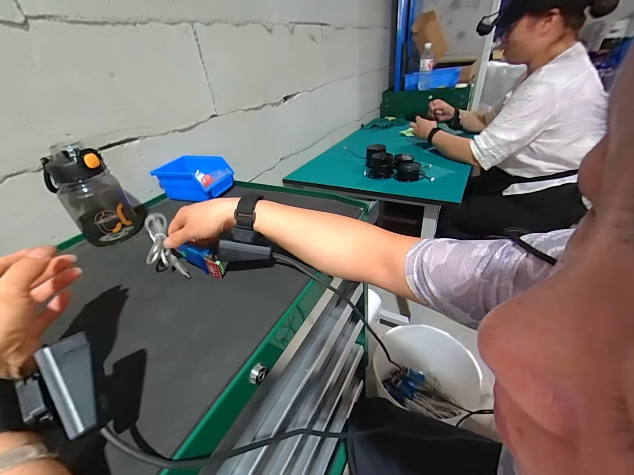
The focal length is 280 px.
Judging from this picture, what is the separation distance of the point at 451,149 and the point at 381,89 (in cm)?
87.9

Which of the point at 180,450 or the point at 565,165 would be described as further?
the point at 565,165

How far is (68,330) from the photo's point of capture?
34.7cm

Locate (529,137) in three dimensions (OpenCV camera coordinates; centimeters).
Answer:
(66.1, -31.1, 85.8)

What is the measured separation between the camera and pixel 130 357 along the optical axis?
0.967ft

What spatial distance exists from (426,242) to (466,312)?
0.284 feet

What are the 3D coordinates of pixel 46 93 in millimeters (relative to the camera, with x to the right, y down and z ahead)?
(-454, -241, 464)

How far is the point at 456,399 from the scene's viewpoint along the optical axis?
95.3 cm

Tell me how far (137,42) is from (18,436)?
2.313 ft

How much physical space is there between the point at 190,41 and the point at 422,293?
770mm

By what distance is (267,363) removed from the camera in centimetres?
30.5

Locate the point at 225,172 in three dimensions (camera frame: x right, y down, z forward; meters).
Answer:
(-0.212, -0.152, 0.642)

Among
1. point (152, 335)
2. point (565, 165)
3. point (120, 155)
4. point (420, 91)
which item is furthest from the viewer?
point (420, 91)

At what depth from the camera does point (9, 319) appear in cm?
20.2

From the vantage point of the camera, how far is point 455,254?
0.957ft

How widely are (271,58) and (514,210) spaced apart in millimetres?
1035

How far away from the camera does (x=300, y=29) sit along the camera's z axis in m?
1.017

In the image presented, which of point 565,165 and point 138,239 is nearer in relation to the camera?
point 138,239

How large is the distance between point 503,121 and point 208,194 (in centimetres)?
89.9

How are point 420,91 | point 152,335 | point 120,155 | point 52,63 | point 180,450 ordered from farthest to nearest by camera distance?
point 420,91 → point 120,155 → point 52,63 → point 152,335 → point 180,450

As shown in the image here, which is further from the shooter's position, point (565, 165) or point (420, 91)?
point (420, 91)

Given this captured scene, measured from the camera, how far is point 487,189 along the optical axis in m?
1.168

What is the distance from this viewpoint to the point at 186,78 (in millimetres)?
676
